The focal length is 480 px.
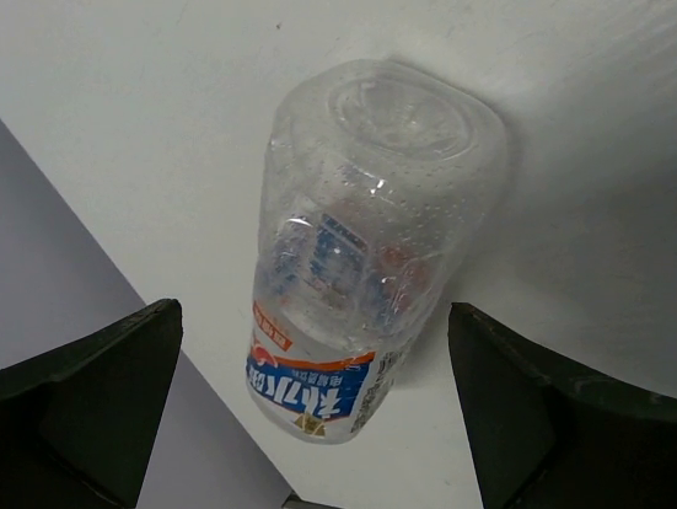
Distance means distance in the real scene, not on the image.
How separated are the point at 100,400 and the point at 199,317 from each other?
0.279 m

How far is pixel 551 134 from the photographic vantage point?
0.482 feet

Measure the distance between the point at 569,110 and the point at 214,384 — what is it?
374mm

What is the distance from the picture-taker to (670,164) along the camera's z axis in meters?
0.133

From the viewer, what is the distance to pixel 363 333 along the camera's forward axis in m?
0.154

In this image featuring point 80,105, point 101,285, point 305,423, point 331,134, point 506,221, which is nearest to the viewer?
point 331,134

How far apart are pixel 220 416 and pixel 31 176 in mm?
294

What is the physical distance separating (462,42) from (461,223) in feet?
0.185

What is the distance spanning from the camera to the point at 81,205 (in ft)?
1.283

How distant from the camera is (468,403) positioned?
0.128 m

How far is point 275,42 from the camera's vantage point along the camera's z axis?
188 mm

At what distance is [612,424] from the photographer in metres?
0.063

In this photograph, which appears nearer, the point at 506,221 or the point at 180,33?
the point at 506,221

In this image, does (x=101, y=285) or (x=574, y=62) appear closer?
(x=574, y=62)

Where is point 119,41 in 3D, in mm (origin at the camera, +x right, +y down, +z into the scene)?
(-113, -110, 246)

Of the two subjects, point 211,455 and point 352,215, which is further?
point 211,455

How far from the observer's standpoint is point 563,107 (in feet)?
0.462

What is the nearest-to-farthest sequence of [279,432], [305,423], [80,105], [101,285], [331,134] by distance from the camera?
[331,134] → [305,423] → [80,105] → [279,432] → [101,285]

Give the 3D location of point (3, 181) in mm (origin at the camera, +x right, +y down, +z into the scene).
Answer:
(-306, -67, 430)

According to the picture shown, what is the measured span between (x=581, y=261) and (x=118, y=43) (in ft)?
0.790

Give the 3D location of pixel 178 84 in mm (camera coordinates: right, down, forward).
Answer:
(-79, -84, 236)

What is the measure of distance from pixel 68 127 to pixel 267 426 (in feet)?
0.908

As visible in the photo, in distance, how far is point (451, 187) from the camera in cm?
13.0
